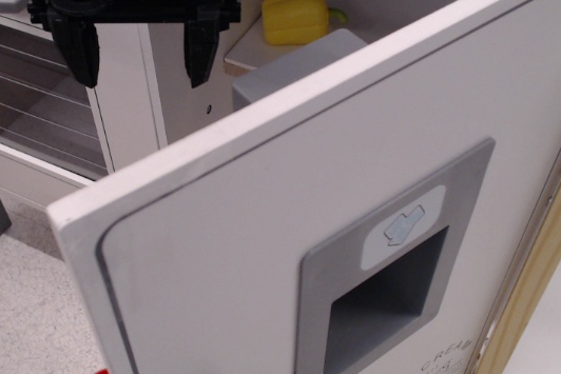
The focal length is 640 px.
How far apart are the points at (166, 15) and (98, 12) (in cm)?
3.2
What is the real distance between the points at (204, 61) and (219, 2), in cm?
3.1
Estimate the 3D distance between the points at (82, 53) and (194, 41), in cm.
5.6
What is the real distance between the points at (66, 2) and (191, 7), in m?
0.058
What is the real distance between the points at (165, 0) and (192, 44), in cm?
2.4
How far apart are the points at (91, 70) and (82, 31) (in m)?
0.026
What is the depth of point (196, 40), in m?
0.310
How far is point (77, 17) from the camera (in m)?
0.299
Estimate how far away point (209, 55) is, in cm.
31.9
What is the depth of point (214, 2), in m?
0.302
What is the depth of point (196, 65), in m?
0.325
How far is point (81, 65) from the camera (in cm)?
32.3
